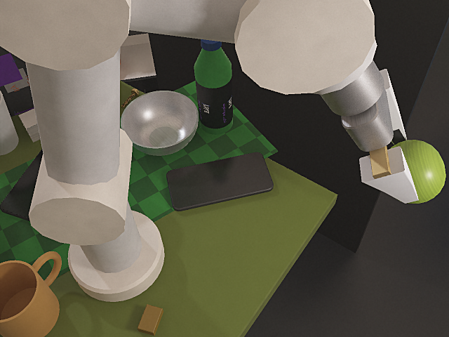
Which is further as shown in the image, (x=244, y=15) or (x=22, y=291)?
(x=22, y=291)

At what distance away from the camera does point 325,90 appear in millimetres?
402

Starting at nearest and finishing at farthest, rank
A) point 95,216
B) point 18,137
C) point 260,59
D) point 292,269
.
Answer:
point 260,59, point 95,216, point 18,137, point 292,269

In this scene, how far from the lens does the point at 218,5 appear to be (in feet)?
1.088

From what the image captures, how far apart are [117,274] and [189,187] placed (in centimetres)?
18.0

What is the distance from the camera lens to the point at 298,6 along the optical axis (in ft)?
1.044

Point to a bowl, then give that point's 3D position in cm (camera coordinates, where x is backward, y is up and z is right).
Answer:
[160, 122], at (-84.0, 7.9, -11.0)

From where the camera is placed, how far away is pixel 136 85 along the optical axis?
5.318 ft

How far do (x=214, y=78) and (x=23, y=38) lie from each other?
1.392 ft

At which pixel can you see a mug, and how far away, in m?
[22, 293], 0.662 m

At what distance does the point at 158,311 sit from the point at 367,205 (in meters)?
0.778

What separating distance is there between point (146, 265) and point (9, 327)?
0.581 feet

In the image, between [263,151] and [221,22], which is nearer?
[221,22]

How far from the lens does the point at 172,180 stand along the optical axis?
0.763m

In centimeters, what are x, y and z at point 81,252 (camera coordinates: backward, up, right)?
(-66.2, -11.4, -19.4)

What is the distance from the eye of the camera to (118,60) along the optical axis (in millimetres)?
401

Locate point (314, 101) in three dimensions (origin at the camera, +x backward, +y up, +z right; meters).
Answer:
(-1.113, 0.153, 0.205)

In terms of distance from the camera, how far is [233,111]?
0.857m

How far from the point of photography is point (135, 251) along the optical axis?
2.100 ft
